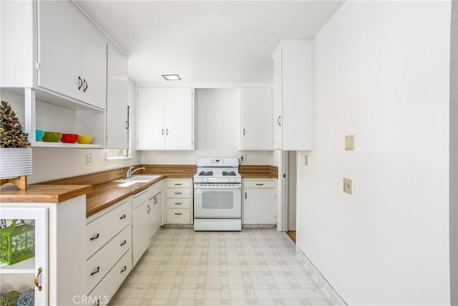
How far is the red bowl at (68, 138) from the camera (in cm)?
177.2
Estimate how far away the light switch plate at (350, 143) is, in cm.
167.7
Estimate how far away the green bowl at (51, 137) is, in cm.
160.8
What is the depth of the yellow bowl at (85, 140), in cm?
202.7
